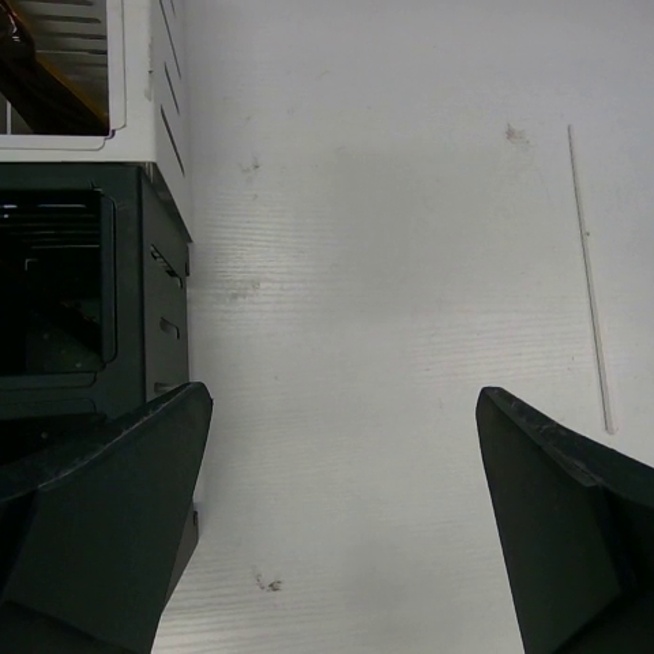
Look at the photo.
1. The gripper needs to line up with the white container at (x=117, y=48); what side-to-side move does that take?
Left 9.8 centimeters.
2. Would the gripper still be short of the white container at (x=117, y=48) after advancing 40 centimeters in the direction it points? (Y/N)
N.
